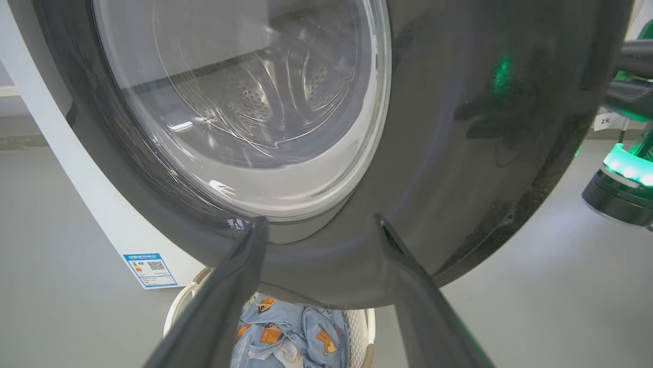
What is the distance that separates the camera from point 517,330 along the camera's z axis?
499mm

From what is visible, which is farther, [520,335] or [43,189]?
[43,189]

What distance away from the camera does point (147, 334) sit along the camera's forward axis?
465 mm

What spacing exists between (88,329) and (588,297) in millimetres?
1075

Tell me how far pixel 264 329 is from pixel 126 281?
0.374m

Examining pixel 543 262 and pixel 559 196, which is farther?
pixel 559 196

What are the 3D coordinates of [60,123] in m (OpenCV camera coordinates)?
(-0.345, -0.072, 0.313)

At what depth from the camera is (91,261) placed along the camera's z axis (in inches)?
23.27

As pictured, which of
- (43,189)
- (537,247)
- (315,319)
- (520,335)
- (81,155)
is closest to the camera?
(81,155)

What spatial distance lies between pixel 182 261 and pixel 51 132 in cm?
28.8

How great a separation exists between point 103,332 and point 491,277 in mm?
834

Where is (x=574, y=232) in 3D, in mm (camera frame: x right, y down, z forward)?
(751, 161, 745)

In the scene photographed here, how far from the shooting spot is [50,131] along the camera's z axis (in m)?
0.315

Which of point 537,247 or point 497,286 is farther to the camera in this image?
point 537,247

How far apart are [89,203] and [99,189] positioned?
0.122 feet

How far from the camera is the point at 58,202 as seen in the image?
76.4 cm

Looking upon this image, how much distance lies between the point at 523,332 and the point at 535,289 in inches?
5.45

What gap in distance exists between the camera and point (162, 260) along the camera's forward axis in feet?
1.550

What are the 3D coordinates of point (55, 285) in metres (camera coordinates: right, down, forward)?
(-0.602, 0.235, 0.532)

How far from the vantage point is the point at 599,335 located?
0.491 metres

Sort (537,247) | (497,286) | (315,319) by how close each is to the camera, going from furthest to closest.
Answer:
(537,247), (497,286), (315,319)

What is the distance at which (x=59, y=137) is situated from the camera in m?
0.322

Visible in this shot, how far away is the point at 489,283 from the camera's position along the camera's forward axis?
1.936 ft
